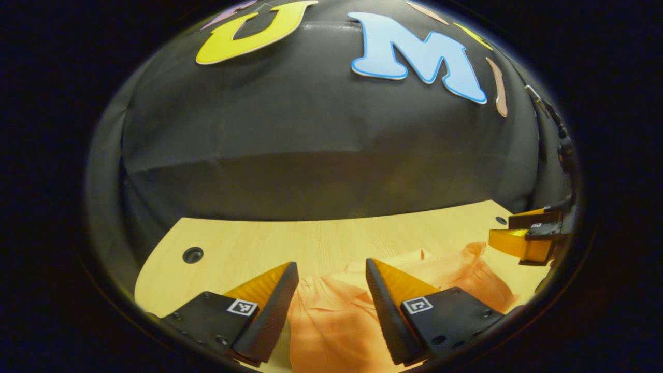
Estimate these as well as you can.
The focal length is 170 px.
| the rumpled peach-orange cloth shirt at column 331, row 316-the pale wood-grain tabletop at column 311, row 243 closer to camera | the rumpled peach-orange cloth shirt |
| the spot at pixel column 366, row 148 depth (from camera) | 12.2 in |
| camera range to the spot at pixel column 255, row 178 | 12.7 in |
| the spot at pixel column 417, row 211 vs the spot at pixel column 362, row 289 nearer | the spot at pixel column 362, row 289 |
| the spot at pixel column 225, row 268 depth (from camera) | 8.9 in |
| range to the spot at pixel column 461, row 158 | 13.1 in |
